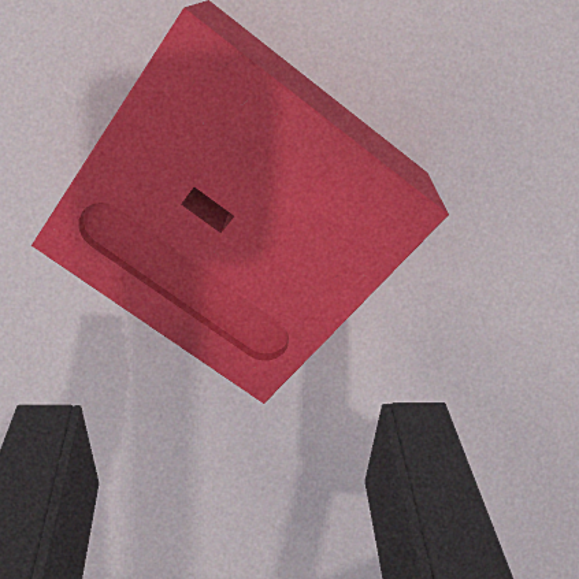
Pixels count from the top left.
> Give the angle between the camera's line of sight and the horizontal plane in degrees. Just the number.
63
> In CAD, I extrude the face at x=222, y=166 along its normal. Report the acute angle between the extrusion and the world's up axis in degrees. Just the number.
0
